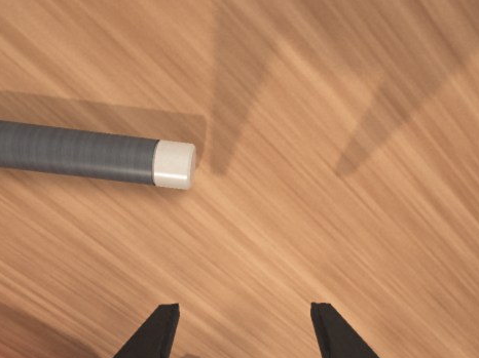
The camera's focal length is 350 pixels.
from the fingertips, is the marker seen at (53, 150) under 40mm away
No.
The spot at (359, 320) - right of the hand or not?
Yes.
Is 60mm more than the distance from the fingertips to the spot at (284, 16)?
No.
